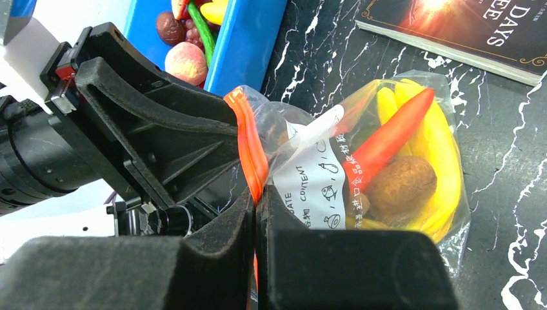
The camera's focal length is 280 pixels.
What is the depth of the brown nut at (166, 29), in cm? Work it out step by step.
Real span: about 4.9 cm
Endpoints: (158, 34), (181, 22)
Apparent span = sqrt((181 - 158)^2 + (34 - 22)^2) = 26 px
Depth = focal length * real span / apparent span = 280 * 4.9 / 26 = 52.8 cm
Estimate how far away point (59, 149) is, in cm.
15.6
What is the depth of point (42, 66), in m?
0.14
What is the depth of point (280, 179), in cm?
14.4
